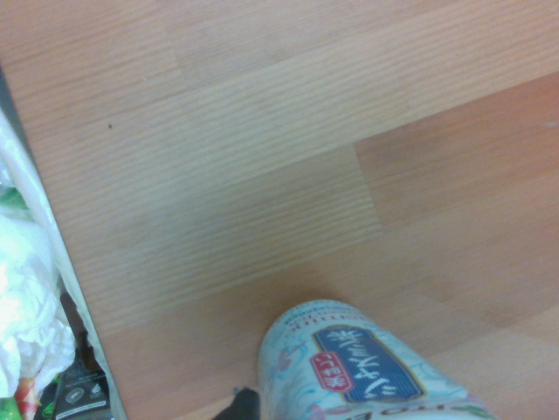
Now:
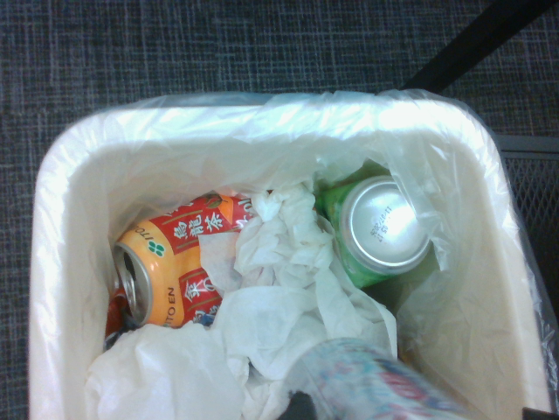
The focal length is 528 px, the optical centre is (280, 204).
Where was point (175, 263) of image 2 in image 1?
out of view
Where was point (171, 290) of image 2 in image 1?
out of view
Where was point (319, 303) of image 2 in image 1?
out of view
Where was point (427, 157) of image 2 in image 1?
out of view
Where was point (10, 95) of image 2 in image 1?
out of view
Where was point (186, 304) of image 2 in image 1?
out of view
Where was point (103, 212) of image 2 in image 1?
out of view
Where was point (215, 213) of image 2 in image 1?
out of view
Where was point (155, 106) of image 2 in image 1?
out of view
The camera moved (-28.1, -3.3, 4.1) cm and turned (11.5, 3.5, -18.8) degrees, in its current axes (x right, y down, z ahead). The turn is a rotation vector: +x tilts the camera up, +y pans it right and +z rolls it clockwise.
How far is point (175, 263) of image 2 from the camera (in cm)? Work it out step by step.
Same point in image 1: out of view, so can't triangulate
Depth by eye ≈ 35.6 cm
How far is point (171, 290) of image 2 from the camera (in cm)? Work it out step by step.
Same point in image 1: out of view, so can't triangulate
Depth by eye ≈ 35.1 cm
